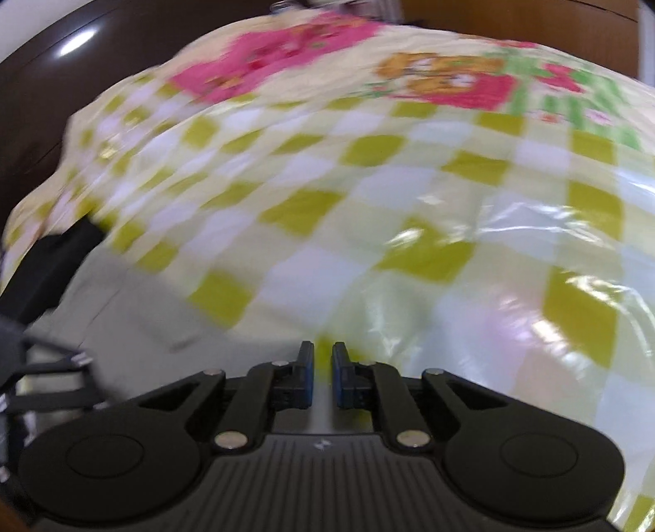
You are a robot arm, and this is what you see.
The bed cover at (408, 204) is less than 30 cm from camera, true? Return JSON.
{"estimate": true}
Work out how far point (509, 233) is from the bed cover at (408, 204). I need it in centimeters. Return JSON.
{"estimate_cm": 8.0}
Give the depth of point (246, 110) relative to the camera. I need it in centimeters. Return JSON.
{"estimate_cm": 48.4}
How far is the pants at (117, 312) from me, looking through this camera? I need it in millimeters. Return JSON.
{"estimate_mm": 229}
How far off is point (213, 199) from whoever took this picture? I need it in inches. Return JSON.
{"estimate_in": 12.9}
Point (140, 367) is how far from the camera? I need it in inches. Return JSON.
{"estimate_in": 7.2}
